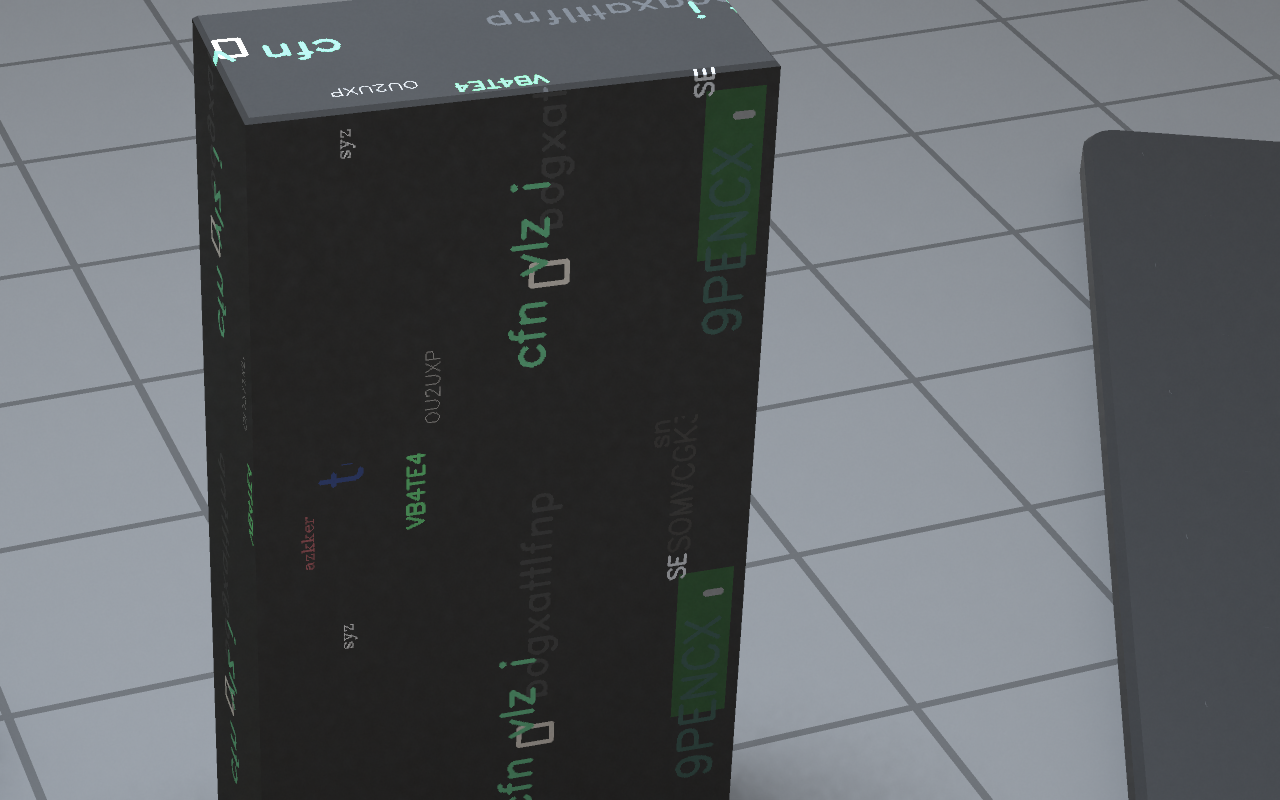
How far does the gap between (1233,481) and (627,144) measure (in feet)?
0.816

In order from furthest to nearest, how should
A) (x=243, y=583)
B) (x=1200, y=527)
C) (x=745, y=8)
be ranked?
(x=745, y=8), (x=1200, y=527), (x=243, y=583)

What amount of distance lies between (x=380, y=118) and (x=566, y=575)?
0.333 feet

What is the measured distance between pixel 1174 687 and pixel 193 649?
205 mm

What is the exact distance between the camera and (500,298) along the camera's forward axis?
0.553m

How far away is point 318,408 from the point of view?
0.553 meters

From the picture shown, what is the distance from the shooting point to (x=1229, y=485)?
2.438ft

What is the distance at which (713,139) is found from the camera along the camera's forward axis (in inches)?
21.68

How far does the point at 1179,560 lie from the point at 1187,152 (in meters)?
0.198

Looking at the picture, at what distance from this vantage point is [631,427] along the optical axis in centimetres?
57.6

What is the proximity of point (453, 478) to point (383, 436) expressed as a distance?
0.65 inches

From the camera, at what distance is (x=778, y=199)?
0.877 metres

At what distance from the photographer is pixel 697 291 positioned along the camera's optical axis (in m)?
0.566

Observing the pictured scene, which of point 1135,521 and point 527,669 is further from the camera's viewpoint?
point 1135,521

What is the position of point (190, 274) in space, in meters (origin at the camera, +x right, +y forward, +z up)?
(-0.113, 0.829, 0.032)

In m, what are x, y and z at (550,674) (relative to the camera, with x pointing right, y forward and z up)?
(-0.016, 0.599, -0.050)

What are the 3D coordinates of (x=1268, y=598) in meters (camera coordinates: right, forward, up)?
(0.135, 0.705, -0.043)

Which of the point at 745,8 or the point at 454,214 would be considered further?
the point at 745,8

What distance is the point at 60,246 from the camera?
839 millimetres

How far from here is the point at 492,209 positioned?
544 mm

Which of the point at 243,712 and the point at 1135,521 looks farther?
the point at 1135,521

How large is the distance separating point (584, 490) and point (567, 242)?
0.167 feet

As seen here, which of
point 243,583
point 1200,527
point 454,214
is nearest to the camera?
point 454,214
